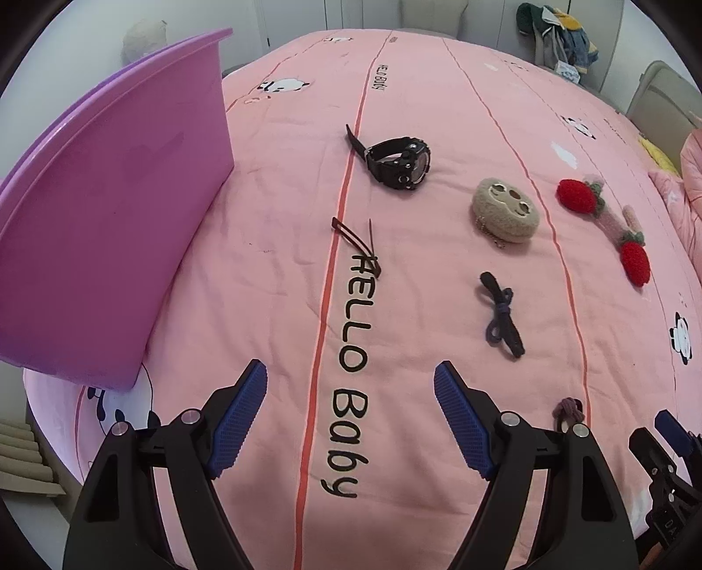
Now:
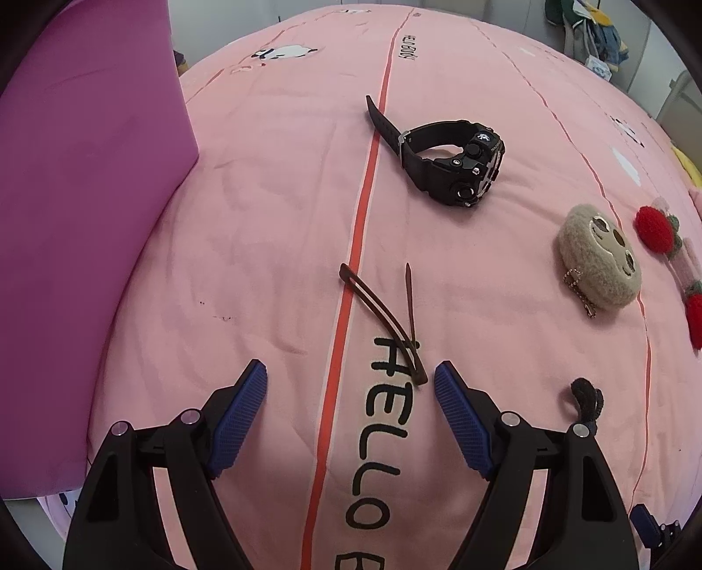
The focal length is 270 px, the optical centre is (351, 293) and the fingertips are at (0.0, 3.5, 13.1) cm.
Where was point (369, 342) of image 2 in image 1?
[349, 257]
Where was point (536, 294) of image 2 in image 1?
[453, 233]
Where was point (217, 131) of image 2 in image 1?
[245, 148]
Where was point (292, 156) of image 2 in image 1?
[300, 165]
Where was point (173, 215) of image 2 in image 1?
[223, 199]
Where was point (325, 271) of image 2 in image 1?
[324, 225]
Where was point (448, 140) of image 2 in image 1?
[395, 150]
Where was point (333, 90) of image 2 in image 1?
[323, 119]
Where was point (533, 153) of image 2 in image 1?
[466, 152]
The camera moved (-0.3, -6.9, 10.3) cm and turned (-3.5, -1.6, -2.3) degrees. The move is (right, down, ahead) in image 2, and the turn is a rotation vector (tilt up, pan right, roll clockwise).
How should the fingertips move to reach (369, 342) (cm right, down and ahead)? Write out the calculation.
In image 1: (349, 257)
Lens distortion: small
With the camera's turn undone = (349, 257) rotated by (3.5, 1.6, 2.3) degrees = (358, 240)
Disparity in y = 240 − 342 = -102 px
Pixels from centre = 240 − 293 = -53 px
Depth = (focal length × move down − pixels from centre × move ahead) ÷ disparity = (270 × (-6.9) − (-53) × 10.3) ÷ (-102) = (-1863 − (-545.9)) ÷ (-102) = -1317.1 ÷ (-102) = 12.9 cm
Right of the camera = (x − centre x) × depth ÷ focal length = (369 − 351) × 12.9 ÷ 270 = 0.9 cm
Down from the camera = (y − centre y) × depth ÷ focal length = (342 − 293) × 12.9 ÷ 270 = 2.3 cm
Offset = (right, down, depth) − fingertips = (0.9, 2.3, 12.9) − (0.0, 3.5, 13.1) = (0.9, -1.2, -0.2) cm
Between the fingers? maybe
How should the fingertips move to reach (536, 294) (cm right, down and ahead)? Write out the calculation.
In image 1: (453, 233)
Lens distortion: too large to triangulate
Estimated depth ≈ 13.6 cm
Right of the camera ≈ 11.2 cm
Down from the camera ≈ 0.1 cm
Offset = (right, down, depth) − fingertips = (11.2, 0.1, 13.6) − (0.0, 3.5, 13.1) = (11.2, -3.4, 0.5) cm
Between the fingers? no
